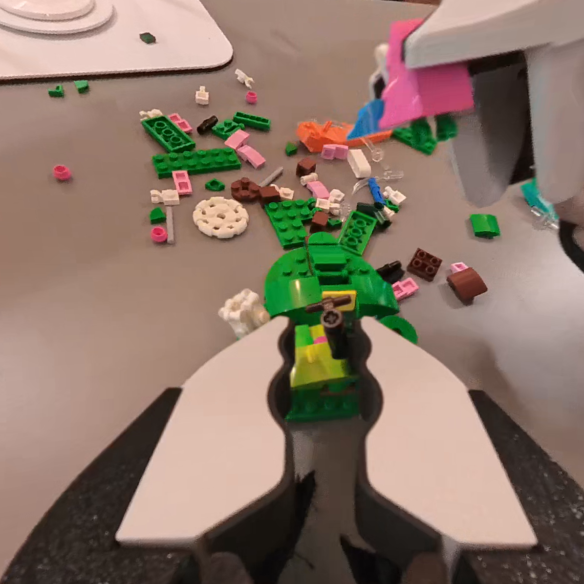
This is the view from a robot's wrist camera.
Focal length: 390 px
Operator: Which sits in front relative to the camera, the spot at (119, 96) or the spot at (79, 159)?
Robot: spot at (79, 159)
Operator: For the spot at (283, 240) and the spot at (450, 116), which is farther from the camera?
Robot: spot at (283, 240)
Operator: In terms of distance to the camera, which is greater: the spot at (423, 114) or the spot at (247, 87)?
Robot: spot at (247, 87)
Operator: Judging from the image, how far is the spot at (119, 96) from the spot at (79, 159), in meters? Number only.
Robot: 0.067
